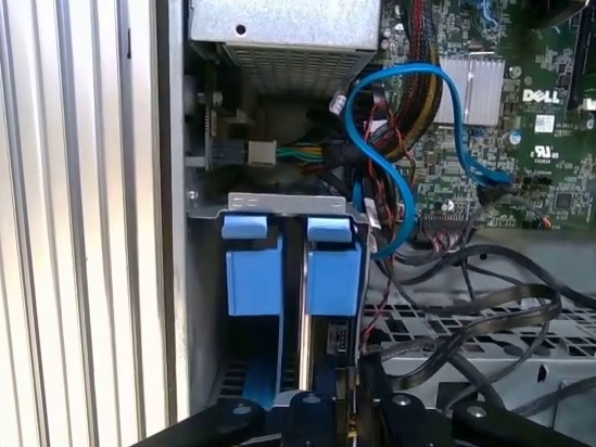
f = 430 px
Find the distance between the disk @ (332, 283) and the spot at (554, 27). The distance is about 25.1 centimetres.
From where the camera is, is the disk @ (332, 283) the more distant one compared to the motherboard @ (550, 104)? No
Looking at this photo, is the spot at (195, 39) or the spot at (73, 17) farther from where the picture was taken? The spot at (73, 17) lies farther out.
The spot at (401, 239) and the spot at (554, 27): which is further from the camera? The spot at (554, 27).
What's the camera's distance to the spot at (61, 55)? 29.4 centimetres or so.
In the actual world, the motherboard @ (550, 104) is how far from the spot at (263, 283)? Roughly 25.0 centimetres.
how far is it the spot at (401, 239) to the spot at (61, 55) Approximately 25.6 centimetres.
Camera distance of the spot at (263, 283)? Approximately 16.7 centimetres.
